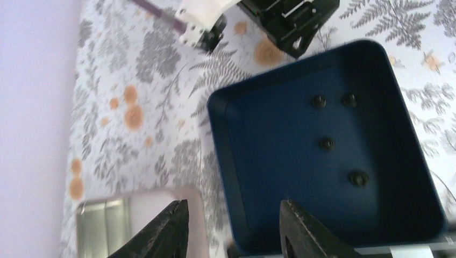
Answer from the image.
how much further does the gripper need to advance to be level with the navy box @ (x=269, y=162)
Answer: 17.6 cm
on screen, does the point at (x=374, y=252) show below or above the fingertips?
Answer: below
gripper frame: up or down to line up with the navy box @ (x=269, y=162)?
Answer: down
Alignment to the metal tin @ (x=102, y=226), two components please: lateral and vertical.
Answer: left: 20.8 cm; down: 23.0 cm
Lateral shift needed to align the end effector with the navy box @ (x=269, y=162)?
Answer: right: 4.7 cm
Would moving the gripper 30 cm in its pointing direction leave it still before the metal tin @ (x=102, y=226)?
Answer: no
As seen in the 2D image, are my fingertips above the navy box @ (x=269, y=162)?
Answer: no
